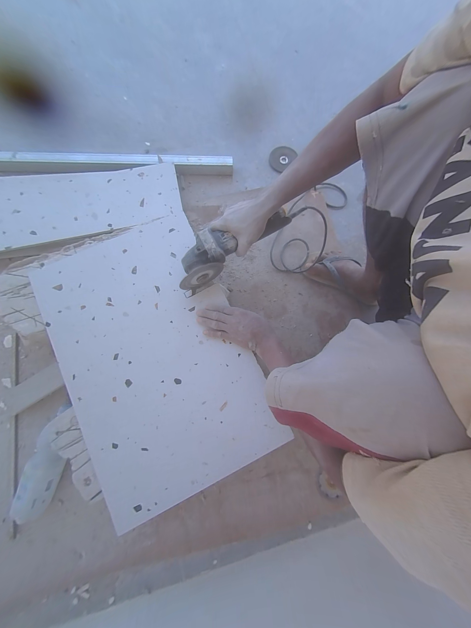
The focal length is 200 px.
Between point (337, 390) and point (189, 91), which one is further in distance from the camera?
point (189, 91)

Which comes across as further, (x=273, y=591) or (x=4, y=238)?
(x=4, y=238)

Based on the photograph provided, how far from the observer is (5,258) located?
562 mm

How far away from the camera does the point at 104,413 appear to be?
0.421 m

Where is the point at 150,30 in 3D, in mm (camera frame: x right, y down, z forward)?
(-317, -1051, 737)

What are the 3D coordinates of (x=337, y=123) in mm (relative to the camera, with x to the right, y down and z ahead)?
(163, -303, 316)

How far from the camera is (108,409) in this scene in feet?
1.384

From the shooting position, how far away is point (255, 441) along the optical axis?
417 millimetres

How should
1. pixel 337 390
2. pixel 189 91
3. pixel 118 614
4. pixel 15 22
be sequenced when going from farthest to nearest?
pixel 15 22 → pixel 189 91 → pixel 118 614 → pixel 337 390

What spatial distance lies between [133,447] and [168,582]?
364 millimetres

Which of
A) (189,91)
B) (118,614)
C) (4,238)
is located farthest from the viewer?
(189,91)

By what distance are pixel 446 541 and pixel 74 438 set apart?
0.573m

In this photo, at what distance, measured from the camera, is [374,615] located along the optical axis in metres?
0.347

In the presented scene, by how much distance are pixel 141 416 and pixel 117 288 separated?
0.961ft

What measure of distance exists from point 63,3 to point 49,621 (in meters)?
2.030

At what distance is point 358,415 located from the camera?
155 millimetres

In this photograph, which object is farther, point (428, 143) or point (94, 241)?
point (94, 241)

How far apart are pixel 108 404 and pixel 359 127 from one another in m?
0.614

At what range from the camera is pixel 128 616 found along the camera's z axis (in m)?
0.431

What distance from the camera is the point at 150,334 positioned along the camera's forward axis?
45.1cm

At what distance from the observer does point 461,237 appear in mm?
155

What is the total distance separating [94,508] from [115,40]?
1489mm

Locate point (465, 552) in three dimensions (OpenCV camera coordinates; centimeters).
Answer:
(13.2, 13.7, 11.4)
